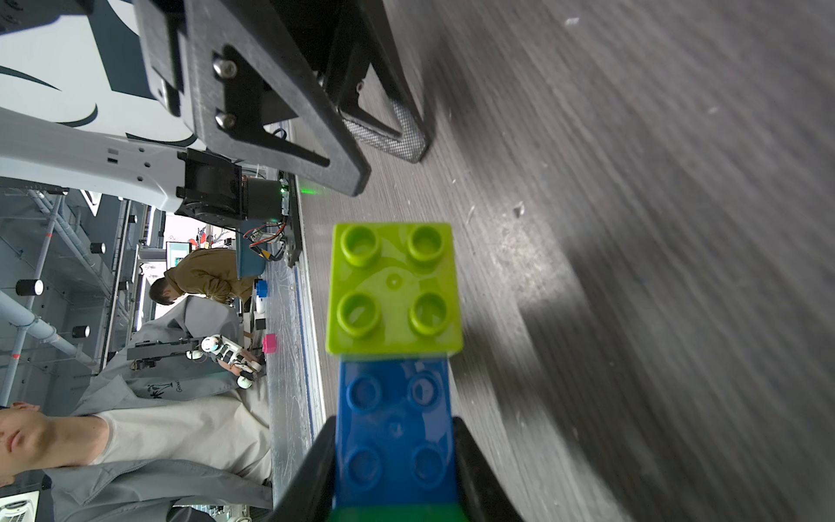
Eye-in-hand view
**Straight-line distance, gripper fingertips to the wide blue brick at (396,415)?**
~2.6cm

